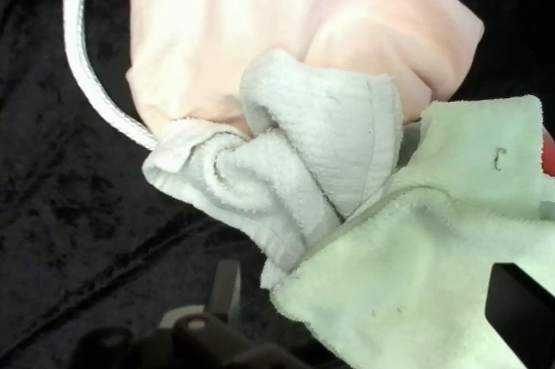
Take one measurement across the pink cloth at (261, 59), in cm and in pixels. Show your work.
Actual size ≈ 22.1 cm
Endpoints: (131, 59), (472, 59)
Size in the image = 472 − 131 = 341 px
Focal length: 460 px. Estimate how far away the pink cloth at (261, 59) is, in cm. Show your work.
Depth = focal length × actual size ÷ size in the image = 460 × 22.1 ÷ 341 = 29.8 cm
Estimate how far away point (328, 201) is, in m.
0.281
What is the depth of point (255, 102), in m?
0.264
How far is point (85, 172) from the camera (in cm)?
36.2
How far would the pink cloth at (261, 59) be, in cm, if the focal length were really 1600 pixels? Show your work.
Depth = focal length × actual size ÷ size in the image = 1600 × 22.1 ÷ 341 = 103.7 cm
